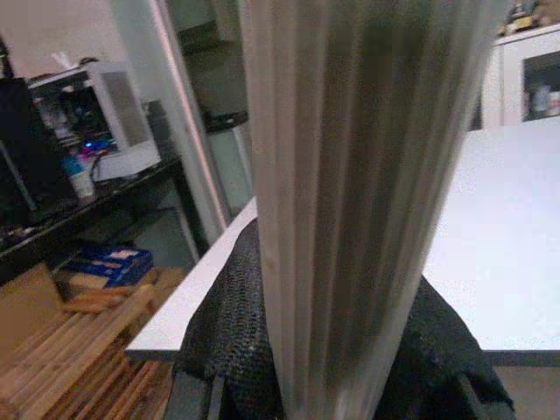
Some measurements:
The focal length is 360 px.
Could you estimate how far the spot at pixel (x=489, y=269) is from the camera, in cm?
Roughly 37.7 cm.
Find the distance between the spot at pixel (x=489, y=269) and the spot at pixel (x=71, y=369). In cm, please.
About 88.3 cm, straight-line.
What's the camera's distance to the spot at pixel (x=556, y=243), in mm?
Looks like 391 mm.
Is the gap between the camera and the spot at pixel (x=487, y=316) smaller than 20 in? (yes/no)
yes
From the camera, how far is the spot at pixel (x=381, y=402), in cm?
About 6.2 cm.
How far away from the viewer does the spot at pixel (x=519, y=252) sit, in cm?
I'd say 39.3 cm.
